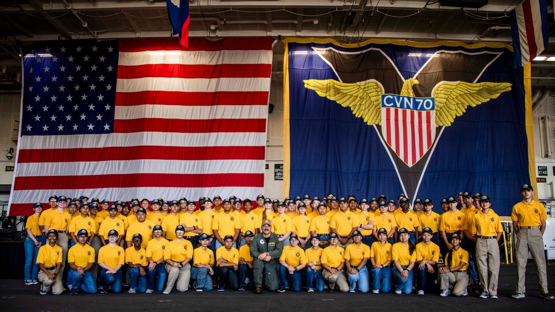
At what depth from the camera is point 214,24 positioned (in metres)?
11.9

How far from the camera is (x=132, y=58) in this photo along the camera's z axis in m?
11.5

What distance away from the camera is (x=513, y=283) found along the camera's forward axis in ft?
26.4

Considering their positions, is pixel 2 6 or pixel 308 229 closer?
pixel 308 229

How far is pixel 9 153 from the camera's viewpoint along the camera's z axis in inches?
612

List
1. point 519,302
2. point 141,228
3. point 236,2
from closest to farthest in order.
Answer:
point 519,302
point 141,228
point 236,2

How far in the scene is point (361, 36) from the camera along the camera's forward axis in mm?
12289

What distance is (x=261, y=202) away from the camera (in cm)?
853

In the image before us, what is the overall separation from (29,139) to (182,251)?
22.6 ft

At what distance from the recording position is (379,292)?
7.11m

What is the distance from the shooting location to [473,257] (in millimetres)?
7789

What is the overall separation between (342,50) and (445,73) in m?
3.07

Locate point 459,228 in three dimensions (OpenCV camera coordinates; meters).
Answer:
(3.55, 1.41, 7.70)

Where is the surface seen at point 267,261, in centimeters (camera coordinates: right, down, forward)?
(-18, 191, 716)

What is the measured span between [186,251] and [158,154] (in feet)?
13.4

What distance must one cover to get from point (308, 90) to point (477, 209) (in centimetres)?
535

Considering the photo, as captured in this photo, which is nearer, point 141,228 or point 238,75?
point 141,228

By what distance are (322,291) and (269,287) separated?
3.19ft

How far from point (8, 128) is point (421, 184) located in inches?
613

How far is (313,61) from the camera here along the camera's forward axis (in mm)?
11102

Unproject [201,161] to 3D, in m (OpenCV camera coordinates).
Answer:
(-2.05, 0.14, 10.70)

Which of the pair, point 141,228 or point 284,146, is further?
point 284,146

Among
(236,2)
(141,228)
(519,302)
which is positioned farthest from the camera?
(236,2)
